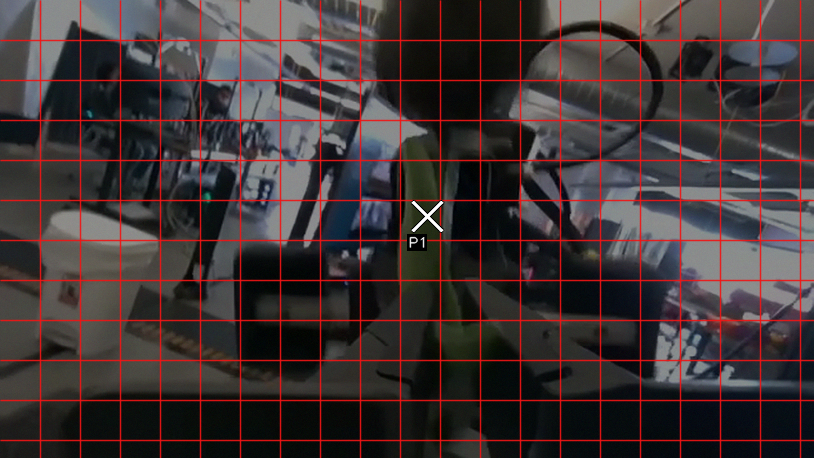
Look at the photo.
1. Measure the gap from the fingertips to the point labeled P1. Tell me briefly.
26 millimetres, roughly.
